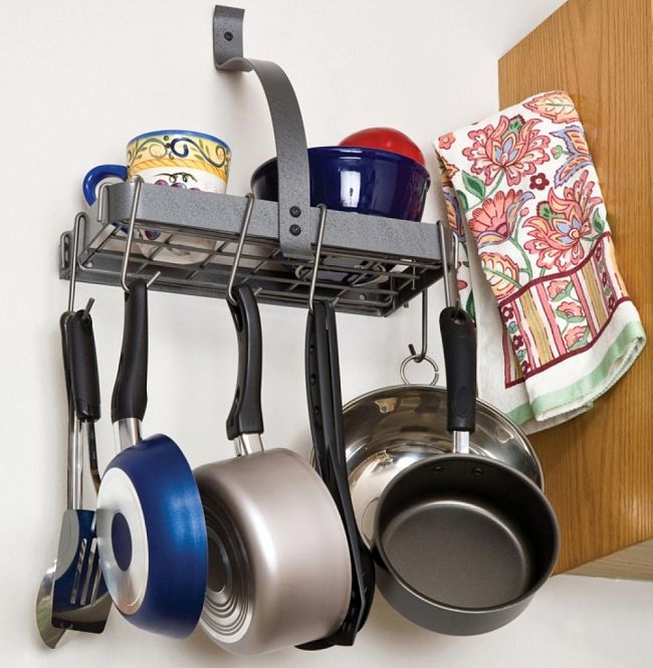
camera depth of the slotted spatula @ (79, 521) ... 5 ft
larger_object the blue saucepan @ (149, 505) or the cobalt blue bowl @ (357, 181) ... the blue saucepan
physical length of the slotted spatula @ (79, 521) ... 1 ft
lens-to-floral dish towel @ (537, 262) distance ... 5 ft
